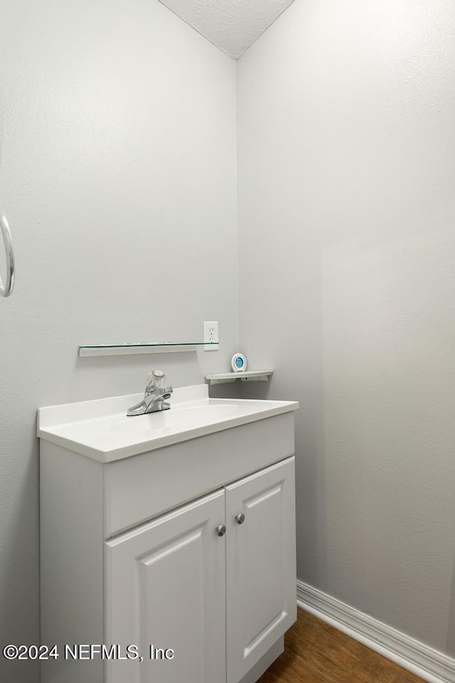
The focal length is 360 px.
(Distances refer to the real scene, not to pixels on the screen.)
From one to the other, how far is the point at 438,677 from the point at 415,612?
173mm

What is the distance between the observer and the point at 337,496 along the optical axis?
143 cm

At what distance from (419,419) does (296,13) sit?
176 centimetres

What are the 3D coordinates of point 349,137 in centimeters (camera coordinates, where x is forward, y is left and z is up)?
(140, -47, 78)

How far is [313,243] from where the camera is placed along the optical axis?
1.52 m

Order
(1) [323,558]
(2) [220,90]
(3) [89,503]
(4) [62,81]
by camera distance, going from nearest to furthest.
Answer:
1. (3) [89,503]
2. (4) [62,81]
3. (1) [323,558]
4. (2) [220,90]

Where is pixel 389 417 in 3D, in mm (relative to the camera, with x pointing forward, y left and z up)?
(1293, -577, -271)

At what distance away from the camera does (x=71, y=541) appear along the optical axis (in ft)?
3.03

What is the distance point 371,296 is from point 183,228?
2.71 ft

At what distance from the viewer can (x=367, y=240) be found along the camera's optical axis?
1346 millimetres

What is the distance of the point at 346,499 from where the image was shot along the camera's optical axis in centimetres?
141

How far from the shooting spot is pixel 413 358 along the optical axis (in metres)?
1.23

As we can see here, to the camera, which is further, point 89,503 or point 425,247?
point 425,247

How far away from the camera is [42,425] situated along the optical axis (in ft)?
3.63

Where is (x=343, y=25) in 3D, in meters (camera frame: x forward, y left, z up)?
(1.42, -0.45, 1.23)

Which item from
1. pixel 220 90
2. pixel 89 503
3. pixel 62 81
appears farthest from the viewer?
pixel 220 90

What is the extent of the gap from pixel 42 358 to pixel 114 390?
273mm

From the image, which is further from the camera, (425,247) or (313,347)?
(313,347)

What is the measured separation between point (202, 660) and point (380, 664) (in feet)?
2.21

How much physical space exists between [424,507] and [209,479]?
75cm

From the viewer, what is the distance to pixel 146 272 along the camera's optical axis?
56.1 inches

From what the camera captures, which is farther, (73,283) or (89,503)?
(73,283)

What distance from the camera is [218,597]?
101 centimetres
